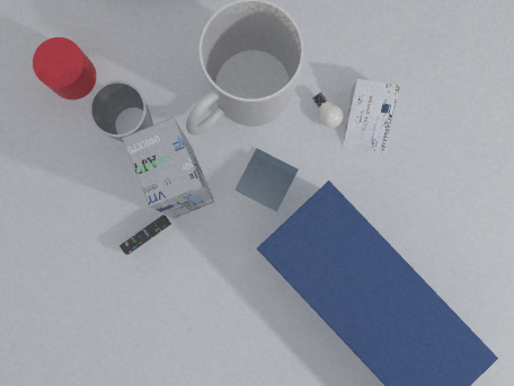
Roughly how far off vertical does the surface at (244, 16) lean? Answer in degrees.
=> 1°
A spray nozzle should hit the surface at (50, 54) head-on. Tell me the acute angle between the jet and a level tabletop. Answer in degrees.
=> 90°
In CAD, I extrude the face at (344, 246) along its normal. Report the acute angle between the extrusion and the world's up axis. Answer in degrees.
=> 0°
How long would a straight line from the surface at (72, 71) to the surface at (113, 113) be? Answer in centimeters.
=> 5 centimeters
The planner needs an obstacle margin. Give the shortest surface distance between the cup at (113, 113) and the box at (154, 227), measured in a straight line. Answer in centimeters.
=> 8 centimeters
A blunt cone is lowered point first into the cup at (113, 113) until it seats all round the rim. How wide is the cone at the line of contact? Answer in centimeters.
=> 5 centimeters
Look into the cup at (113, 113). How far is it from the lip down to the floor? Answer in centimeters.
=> 7 centimeters
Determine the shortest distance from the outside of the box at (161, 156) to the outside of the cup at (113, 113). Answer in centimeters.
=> 2 centimeters
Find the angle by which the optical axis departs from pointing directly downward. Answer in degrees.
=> 6°
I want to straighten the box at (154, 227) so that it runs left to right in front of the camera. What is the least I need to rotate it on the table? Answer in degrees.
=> 35°
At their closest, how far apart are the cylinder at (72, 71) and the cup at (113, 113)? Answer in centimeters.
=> 3 centimeters
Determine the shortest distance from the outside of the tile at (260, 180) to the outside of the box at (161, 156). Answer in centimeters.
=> 2 centimeters
